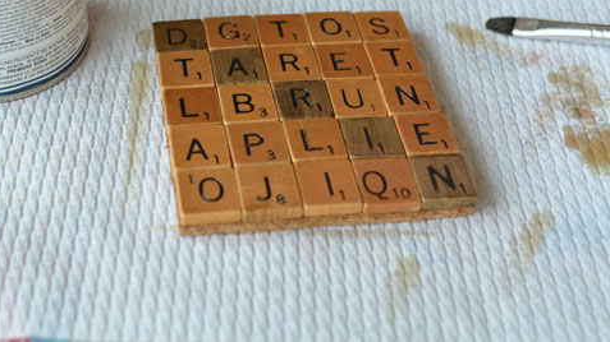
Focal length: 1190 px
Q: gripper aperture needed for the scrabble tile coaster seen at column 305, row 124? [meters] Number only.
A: 0.097
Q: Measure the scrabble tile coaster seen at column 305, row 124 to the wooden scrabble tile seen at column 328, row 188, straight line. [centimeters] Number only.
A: 2.7
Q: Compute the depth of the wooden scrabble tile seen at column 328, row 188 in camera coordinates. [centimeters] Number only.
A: 36.1
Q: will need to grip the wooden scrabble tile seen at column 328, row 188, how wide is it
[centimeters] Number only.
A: 2.0
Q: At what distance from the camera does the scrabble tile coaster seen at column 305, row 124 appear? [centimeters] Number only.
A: 38.0
